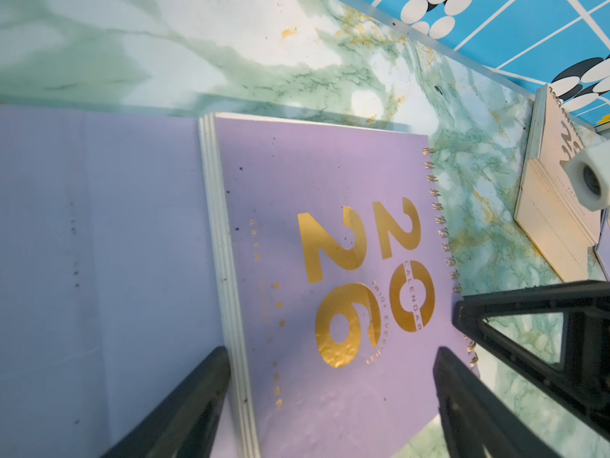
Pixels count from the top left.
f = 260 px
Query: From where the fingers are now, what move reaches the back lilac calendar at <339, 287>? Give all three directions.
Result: Right by 0.6 cm, up by 0.1 cm, forward by 3.6 cm.
